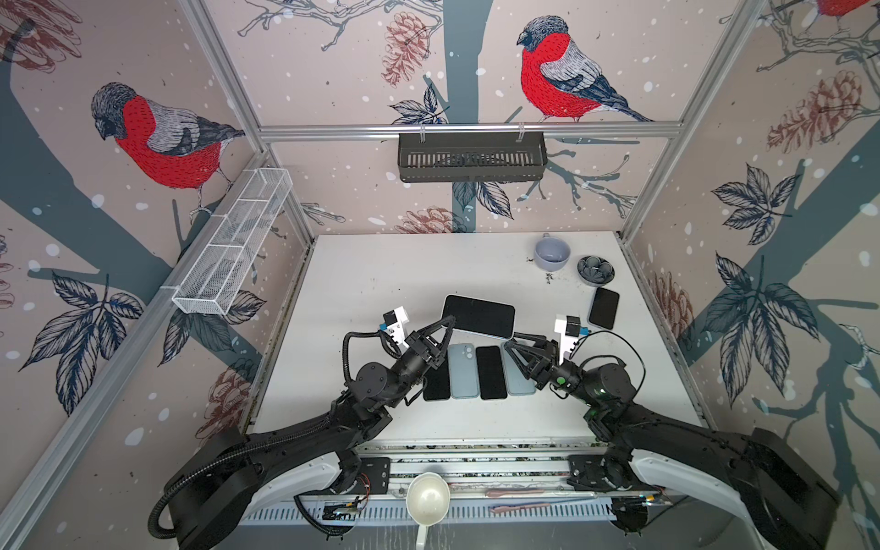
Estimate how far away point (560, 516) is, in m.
0.70
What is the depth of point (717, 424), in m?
0.86
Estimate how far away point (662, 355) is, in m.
0.94
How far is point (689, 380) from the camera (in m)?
0.94
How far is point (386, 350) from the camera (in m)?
0.63
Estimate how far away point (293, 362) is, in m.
0.93
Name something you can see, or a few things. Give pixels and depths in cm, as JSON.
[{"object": "black phone", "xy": [491, 376], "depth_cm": 89.1}, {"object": "red pen on rail", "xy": [502, 508], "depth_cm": 67.9}, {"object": "dark grey small bowl", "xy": [594, 270], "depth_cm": 111.7}, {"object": "lavender cup", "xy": [552, 254], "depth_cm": 114.6}, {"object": "white ladle", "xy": [427, 494], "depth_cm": 71.4}, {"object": "black phone right side", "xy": [603, 312], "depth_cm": 101.7}]
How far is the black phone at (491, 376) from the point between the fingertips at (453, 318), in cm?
29.6
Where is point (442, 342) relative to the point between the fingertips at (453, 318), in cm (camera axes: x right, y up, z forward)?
-2.0, -4.1, -3.7
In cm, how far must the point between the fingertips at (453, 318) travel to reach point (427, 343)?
7.7
